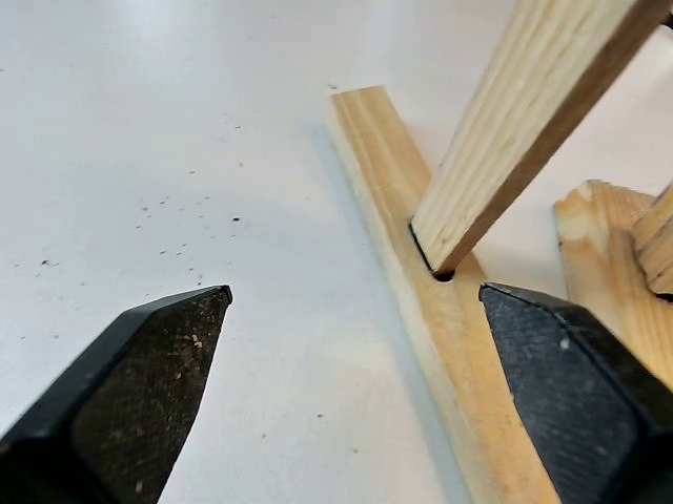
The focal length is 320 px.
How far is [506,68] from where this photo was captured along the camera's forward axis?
0.269 feet

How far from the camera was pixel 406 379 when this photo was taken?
0.122m

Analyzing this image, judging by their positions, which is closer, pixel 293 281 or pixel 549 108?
pixel 549 108

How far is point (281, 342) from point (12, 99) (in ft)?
0.611

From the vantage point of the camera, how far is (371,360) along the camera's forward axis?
0.124 m

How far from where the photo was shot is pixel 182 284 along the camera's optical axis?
0.414 feet

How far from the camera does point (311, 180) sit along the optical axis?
16.5 cm

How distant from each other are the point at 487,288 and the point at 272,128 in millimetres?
147

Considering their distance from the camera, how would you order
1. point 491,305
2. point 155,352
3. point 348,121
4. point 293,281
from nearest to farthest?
point 155,352
point 491,305
point 293,281
point 348,121

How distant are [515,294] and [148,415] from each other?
0.282 ft

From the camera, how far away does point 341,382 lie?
117 mm

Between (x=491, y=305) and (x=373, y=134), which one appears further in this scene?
(x=373, y=134)

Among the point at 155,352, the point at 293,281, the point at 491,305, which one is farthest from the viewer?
the point at 293,281

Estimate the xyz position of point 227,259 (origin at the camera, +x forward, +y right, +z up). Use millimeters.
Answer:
(135, -51, 6)

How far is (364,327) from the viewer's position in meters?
0.130

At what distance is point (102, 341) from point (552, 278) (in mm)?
180

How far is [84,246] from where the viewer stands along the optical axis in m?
0.127

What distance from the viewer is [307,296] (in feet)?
0.434

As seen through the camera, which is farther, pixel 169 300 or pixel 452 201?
pixel 452 201

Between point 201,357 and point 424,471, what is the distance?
8.1 centimetres

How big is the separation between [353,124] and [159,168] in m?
0.099

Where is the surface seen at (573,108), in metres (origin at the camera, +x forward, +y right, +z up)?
(0.072, 0.051, 0.037)

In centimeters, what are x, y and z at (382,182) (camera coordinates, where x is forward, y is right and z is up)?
(15.2, 1.6, 4.3)
